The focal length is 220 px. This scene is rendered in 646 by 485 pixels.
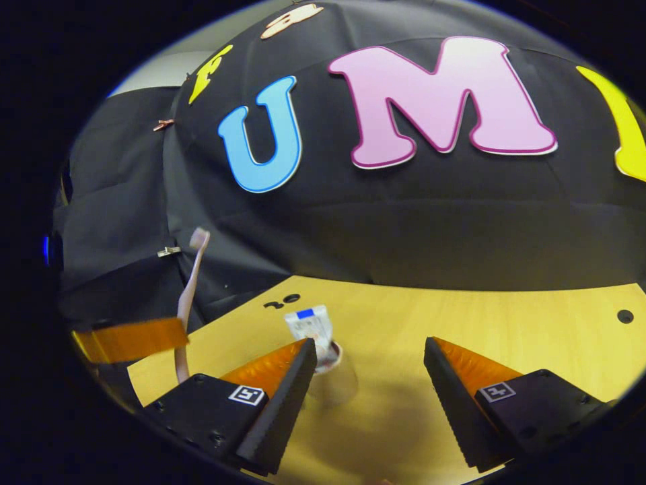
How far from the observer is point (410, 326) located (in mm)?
357

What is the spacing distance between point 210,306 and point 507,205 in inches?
43.48

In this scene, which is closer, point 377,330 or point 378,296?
point 377,330

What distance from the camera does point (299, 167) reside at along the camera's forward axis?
18.11 inches

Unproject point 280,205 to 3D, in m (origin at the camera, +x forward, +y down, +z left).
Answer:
(0.563, -0.110, 0.114)

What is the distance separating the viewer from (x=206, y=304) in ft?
2.821

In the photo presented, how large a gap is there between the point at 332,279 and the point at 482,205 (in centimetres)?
46.7

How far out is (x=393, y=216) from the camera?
1.332ft

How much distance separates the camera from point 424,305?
0.407 metres

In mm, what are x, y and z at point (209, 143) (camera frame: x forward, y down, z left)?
(597, -377, 411)

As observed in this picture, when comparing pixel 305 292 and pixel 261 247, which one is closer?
pixel 305 292

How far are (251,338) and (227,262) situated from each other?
450 mm

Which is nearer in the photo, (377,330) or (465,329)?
(465,329)

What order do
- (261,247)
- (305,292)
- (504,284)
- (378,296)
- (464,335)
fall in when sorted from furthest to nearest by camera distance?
(261,247)
(305,292)
(378,296)
(504,284)
(464,335)

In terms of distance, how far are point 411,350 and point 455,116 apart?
0.444 m

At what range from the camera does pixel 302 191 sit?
0.496 meters

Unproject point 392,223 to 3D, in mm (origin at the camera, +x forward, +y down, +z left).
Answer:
(416, -45, -139)

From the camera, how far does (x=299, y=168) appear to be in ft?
1.513

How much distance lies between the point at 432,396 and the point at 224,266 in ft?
2.703

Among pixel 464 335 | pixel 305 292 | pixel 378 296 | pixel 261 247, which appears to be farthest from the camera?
pixel 261 247

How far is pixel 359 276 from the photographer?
1.860 feet

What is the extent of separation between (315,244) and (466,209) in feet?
1.262

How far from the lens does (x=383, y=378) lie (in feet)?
0.829
